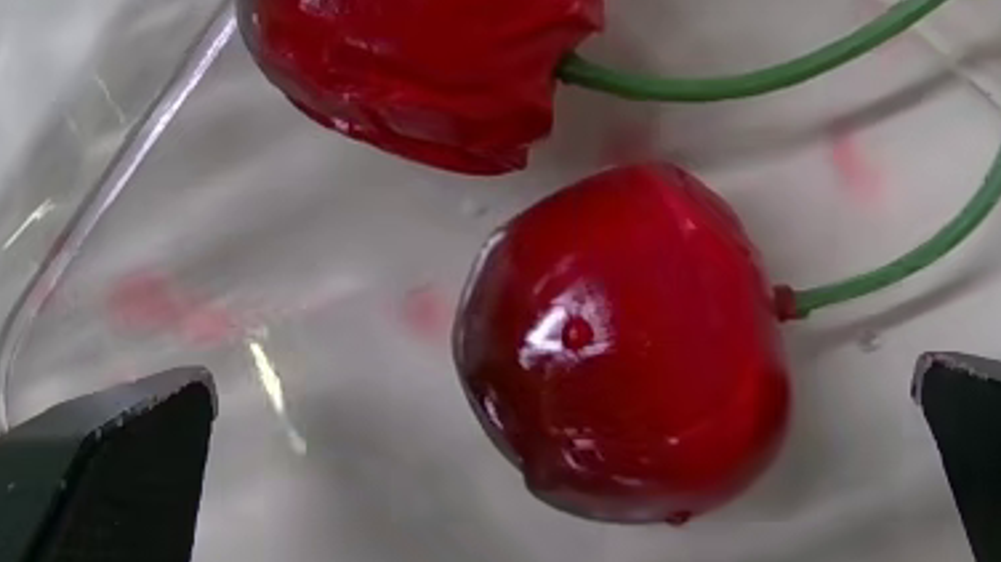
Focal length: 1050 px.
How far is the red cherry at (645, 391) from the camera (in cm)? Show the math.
Real span ≈ 3.3 cm
Opposite edges: (548, 197), (704, 509)
Span in pixels = √((704 - 548)² + (509 - 197)²) = 349 px
Depth = focal length × real span / span in pixels = 1050 × 3.3 / 349 = 9.9 cm
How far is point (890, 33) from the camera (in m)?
0.10
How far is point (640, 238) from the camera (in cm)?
9.4
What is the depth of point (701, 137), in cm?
10.9
